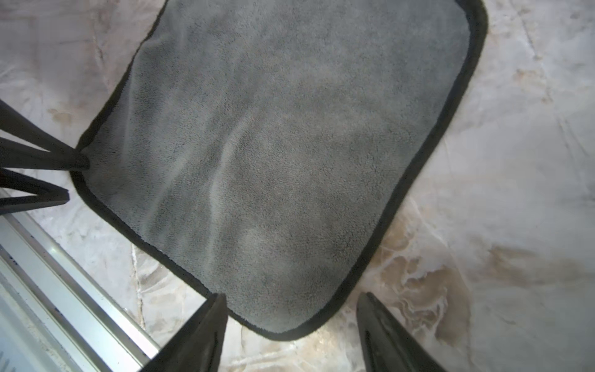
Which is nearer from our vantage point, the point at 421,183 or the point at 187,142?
the point at 421,183

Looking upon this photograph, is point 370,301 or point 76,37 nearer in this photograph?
point 370,301

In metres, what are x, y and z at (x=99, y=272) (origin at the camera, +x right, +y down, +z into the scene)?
(-0.183, 0.077, 0.196)

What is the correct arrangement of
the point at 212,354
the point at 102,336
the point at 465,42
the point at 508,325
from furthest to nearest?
the point at 102,336, the point at 465,42, the point at 508,325, the point at 212,354

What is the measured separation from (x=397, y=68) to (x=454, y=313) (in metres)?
0.168

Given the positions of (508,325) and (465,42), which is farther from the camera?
(465,42)

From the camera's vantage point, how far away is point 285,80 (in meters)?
0.180

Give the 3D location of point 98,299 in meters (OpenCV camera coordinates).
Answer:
(-0.181, 0.100, 0.193)

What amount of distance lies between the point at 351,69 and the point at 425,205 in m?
0.114

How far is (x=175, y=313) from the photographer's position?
0.175 metres

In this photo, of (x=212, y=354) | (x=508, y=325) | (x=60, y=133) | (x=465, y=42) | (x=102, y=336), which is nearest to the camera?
(x=212, y=354)

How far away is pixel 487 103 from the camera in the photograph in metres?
0.151

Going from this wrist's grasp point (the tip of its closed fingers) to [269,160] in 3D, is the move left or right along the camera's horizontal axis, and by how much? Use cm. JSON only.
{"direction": "left", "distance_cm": 2.0}

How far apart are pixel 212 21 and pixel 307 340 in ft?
0.908

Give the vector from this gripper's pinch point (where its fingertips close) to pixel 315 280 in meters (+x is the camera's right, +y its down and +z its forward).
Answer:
(0.017, 0.016, 0.060)

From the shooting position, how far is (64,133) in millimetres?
227

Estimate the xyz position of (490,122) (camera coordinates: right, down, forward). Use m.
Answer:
(0.141, -0.041, 0.149)

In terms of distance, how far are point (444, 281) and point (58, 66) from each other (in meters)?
0.437

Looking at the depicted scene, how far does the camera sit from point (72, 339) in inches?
7.57

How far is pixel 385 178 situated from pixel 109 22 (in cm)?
33.8

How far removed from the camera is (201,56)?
0.201 meters

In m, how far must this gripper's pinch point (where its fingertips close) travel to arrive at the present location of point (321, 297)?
0.068

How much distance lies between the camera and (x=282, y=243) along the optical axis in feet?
0.531

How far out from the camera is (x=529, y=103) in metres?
0.146

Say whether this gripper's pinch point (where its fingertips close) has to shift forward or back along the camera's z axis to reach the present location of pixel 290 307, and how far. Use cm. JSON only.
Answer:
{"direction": "forward", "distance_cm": 6.2}

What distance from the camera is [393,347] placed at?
0.212 ft

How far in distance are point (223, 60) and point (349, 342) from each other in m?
0.241
